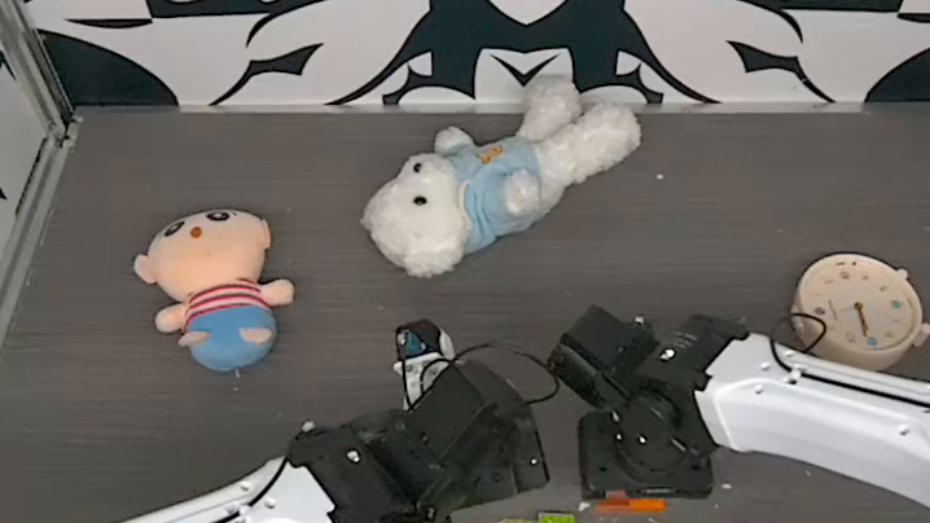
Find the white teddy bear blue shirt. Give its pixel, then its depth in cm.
(442, 203), 102.4 cm
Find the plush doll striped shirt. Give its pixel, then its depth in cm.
(216, 258), 99.0 cm
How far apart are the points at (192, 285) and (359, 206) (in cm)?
20.6
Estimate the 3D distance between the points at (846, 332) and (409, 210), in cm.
46.3
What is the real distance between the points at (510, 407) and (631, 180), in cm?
47.9
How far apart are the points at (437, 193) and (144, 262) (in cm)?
30.5
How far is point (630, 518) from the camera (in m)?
0.904
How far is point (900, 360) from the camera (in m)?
1.005
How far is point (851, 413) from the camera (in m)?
0.551
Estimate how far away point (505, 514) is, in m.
0.891
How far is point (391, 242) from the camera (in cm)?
102.5
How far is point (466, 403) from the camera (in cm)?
62.6
